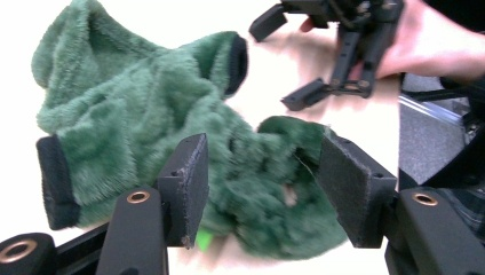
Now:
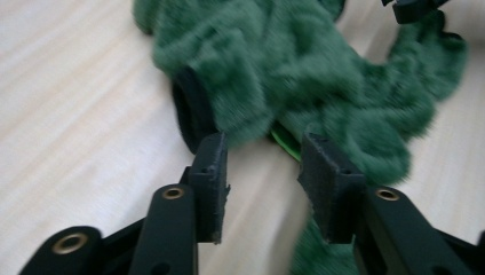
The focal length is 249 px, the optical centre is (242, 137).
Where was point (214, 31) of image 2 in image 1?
[103, 98]
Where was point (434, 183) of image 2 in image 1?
hidden
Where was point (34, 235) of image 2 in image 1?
out of view
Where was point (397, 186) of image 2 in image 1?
hidden
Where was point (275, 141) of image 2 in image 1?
hidden
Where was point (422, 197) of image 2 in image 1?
hidden
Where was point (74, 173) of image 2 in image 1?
out of view
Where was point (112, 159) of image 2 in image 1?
out of view
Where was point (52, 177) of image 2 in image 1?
out of view
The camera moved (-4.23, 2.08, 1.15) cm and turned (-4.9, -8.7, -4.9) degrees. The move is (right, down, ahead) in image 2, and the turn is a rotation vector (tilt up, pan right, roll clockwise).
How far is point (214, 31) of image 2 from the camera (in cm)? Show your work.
Same point in image 1: (103, 98)
Lens distortion: small
Without the rotation = (103, 98) rotated by (4.9, 8.7, 4.9) degrees = (151, 70)
Disparity in x = 151 - 214 = -63 px
Pixels from centre = 151 - 242 = -91 px
Depth = (focal length · move right - pixels from centre · move ahead) / disparity = (249 · (-4.23) - (-91) · 1.15) / (-63) = (-1053.27 - (-104.65)) / (-63) = -948.62 / (-63) = 15.1 cm
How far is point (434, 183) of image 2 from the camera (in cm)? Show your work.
Same point in image 1: hidden, so can't triangulate
Depth by eye ≈ 17.7 cm
